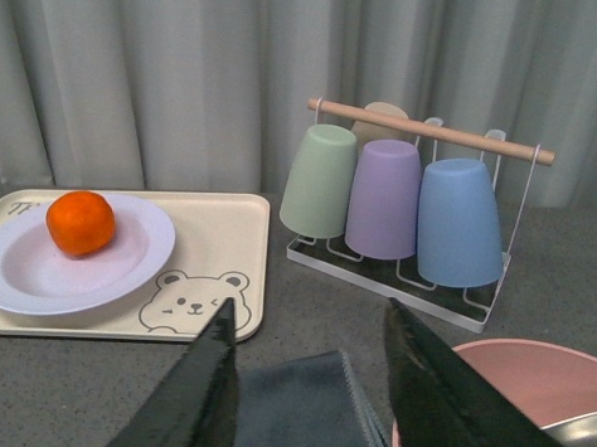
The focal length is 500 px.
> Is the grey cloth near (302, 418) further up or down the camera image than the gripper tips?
Down
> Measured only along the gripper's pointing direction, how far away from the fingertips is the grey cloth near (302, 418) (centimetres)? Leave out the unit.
18.6
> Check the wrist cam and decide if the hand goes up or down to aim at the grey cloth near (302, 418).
down
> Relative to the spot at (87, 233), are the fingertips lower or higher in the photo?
Lower
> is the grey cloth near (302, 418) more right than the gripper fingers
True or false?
True
